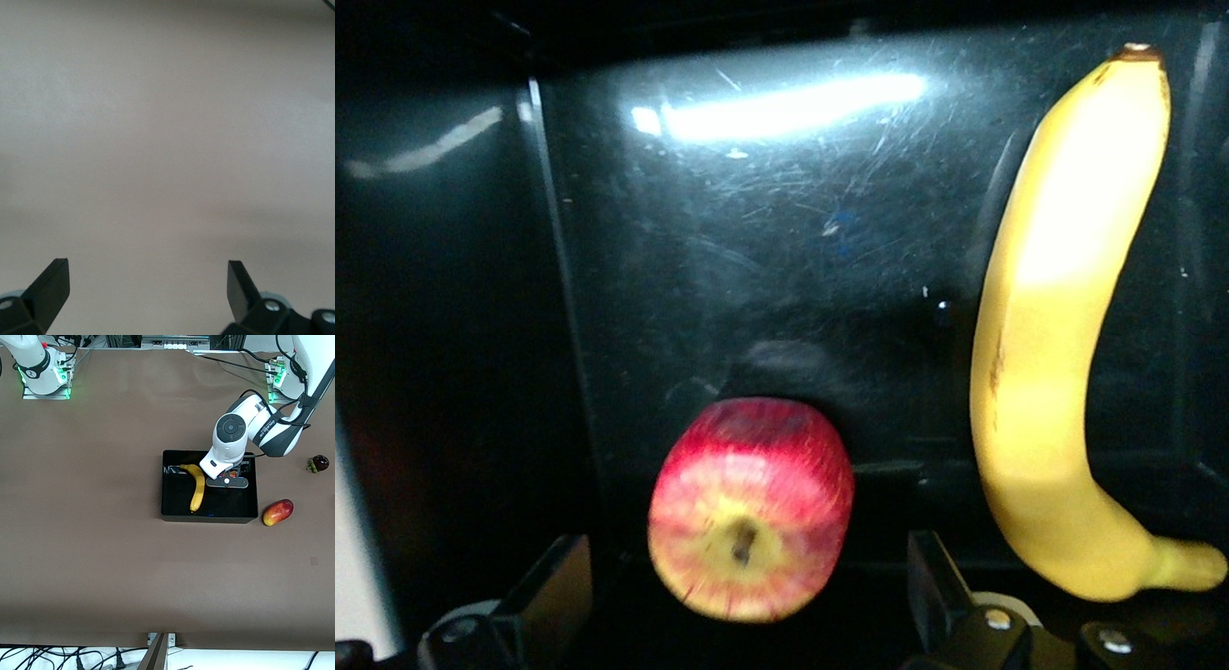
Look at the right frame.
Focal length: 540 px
For the TCP to aim directly at the glossy black plastic box at pixel column 461, row 280, the required in-plane correction is 3.5 inches to the left and 3.2 inches up.
Only counting the approach direction, the glossy black plastic box at pixel column 461, row 280 is forward of the fingertip plane by 0.3 inches.
